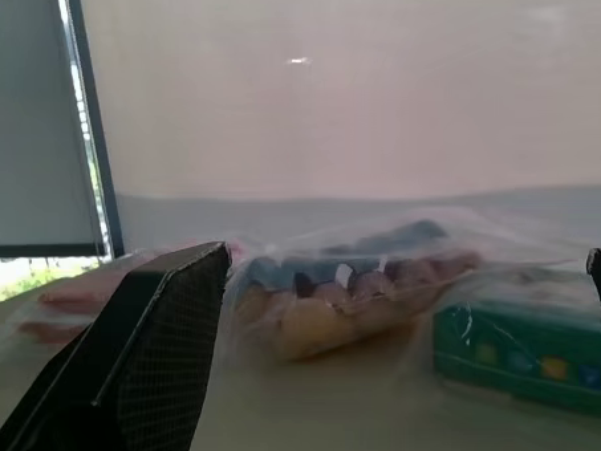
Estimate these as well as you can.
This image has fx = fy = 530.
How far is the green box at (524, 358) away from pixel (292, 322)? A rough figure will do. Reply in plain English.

A string stretched from the green box at (524, 358) to pixel (292, 322) would measure 0.20 metres.

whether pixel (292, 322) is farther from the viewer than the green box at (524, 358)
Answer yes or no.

yes

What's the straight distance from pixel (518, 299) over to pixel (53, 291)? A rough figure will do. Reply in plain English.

Pixel (518, 299) and pixel (53, 291) sit about 0.51 metres from each other.

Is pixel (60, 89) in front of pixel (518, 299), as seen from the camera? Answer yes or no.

no

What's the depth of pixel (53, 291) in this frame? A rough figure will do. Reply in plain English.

In camera coordinates, pixel (53, 291) has a depth of 0.63 metres.

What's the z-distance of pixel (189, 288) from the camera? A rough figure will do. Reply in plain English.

By my estimate, pixel (189, 288) is 0.08 metres from the camera.

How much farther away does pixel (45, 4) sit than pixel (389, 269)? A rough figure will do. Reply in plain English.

Relative to the camera, pixel (45, 4) is deeper than pixel (389, 269) by 0.37 metres.

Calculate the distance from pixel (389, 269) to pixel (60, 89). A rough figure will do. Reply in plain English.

Measured point to point, pixel (389, 269) and pixel (60, 89) are 0.68 metres apart.

